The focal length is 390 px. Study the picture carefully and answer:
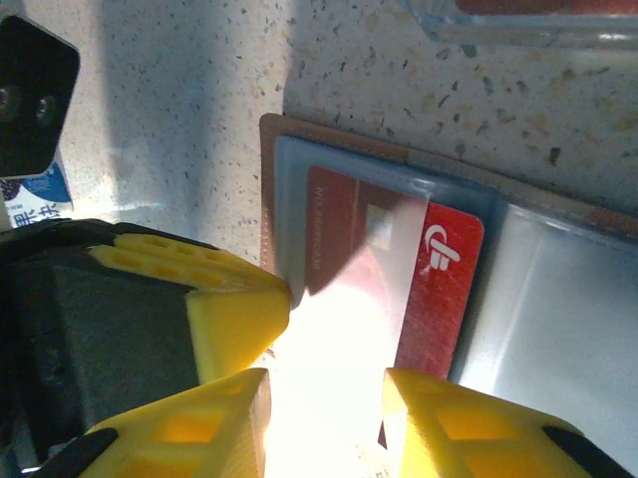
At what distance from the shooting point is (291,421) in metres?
0.196

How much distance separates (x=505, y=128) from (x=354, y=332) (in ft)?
0.250

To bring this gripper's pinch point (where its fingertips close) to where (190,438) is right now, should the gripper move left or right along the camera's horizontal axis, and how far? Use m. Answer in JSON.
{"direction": "left", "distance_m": 0.026}

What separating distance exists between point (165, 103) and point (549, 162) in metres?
0.179

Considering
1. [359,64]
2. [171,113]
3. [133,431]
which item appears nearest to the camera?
[133,431]

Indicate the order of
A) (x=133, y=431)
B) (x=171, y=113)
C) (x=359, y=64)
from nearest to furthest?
(x=133, y=431) < (x=359, y=64) < (x=171, y=113)

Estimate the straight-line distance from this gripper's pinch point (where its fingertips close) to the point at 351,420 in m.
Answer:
0.065

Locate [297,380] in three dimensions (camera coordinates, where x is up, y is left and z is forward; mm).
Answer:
(-60, 10, 171)

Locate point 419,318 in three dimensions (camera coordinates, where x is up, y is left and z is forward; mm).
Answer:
(-20, -27, 105)

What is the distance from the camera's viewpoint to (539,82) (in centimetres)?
7.6

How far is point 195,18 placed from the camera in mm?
154

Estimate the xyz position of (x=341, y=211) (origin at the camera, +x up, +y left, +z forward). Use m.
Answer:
(0.009, -0.006, 0.117)

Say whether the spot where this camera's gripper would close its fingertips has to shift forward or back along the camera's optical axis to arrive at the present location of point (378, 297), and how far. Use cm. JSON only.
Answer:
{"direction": "forward", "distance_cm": 2.2}

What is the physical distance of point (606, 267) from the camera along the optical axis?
0.223 ft

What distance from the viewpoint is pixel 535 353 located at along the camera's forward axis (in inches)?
3.25

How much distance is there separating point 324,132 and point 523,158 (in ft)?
0.196

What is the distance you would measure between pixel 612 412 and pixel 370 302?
0.062m

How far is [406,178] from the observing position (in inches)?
3.83

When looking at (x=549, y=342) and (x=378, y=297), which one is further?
(x=378, y=297)

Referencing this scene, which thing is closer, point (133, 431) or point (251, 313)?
point (133, 431)

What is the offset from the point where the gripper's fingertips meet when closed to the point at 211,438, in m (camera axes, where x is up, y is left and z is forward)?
(0.003, 0.019, -0.031)

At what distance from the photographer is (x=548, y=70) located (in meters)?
0.074

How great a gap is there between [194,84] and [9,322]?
4.58 inches

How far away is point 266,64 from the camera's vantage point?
0.132 meters

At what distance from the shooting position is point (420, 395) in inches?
2.94

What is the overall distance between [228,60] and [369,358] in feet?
0.392
